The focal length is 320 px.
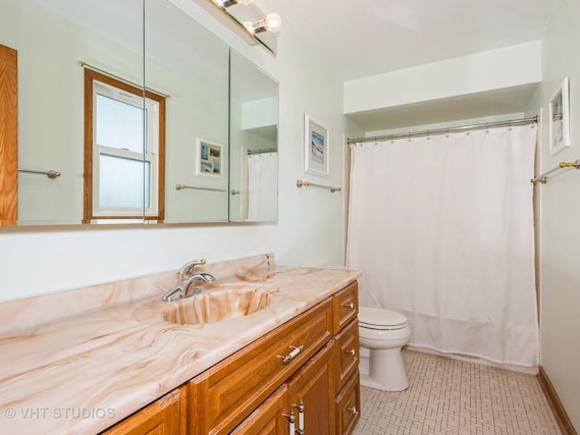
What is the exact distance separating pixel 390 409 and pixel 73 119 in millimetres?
2084

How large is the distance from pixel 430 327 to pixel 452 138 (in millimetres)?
1536

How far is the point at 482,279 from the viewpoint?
2.40 metres

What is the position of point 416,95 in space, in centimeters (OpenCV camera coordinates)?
(100, -97, 251)

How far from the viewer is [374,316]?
7.14ft

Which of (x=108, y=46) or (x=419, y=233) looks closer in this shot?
(x=108, y=46)

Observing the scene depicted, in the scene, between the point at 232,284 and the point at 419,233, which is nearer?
the point at 232,284

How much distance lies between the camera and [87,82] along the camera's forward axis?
970 millimetres

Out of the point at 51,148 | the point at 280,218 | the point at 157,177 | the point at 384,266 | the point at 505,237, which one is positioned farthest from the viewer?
the point at 384,266

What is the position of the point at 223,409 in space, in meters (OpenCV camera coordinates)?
(-0.15, 0.43, 0.72)

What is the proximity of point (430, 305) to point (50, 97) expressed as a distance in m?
2.67

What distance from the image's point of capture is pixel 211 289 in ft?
4.18

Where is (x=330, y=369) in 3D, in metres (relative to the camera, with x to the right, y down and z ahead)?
(0.17, 0.62, 1.29)

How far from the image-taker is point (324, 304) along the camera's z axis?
126 centimetres

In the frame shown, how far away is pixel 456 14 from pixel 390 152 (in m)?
1.08

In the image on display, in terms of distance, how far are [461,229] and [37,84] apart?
263cm

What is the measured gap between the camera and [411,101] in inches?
99.6

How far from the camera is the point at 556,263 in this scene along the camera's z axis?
1.83m

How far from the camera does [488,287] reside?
7.80 ft

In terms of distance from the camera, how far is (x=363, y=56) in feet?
7.78

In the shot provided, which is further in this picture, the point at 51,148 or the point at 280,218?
the point at 280,218

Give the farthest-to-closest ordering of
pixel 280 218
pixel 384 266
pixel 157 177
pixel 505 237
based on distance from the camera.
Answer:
pixel 384 266, pixel 505 237, pixel 280 218, pixel 157 177

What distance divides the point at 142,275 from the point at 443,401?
1880 mm
